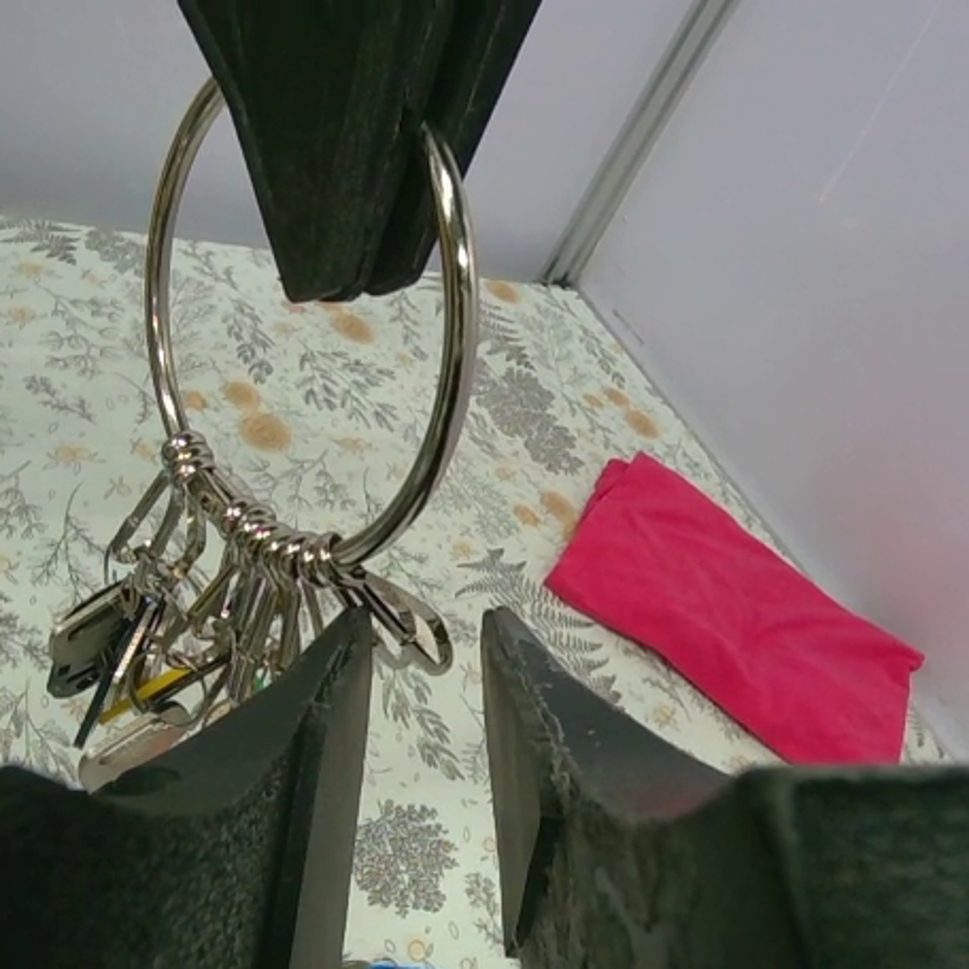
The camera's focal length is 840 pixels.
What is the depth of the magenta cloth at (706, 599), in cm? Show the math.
Real span ≈ 29.4 cm
Opposite edges: (584, 512), (902, 739)
Span in pixels = √((902 - 584)² + (739 - 512)²) = 391 px
Depth = focal length × real span / span in pixels = 840 × 29.4 / 391 = 63.2 cm
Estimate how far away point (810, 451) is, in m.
0.786
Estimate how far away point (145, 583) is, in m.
0.185
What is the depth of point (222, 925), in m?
0.056
